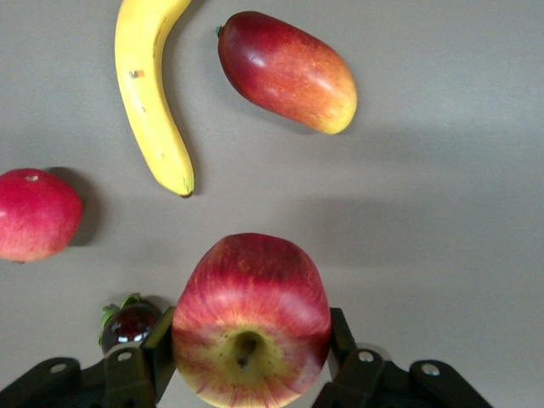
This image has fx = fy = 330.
pixel (x=392, y=386) depth value: 10 cm.
farther of pixel (x=498, y=42) and pixel (x=95, y=387): Pixel (x=498, y=42).
pixel (x=254, y=52) vs pixel (x=386, y=216) nearer: Pixel (x=254, y=52).
estimated depth of pixel (x=128, y=41): 25 cm.
viewer distance to pixel (x=66, y=195): 29 cm.
